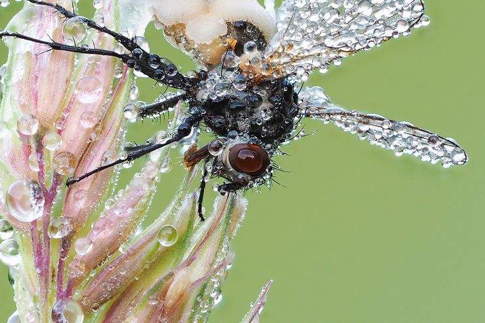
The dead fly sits 3 centimetres from the camera.
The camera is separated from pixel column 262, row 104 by 3 centimetres.
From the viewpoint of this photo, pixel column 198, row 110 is 3 centimetres away.
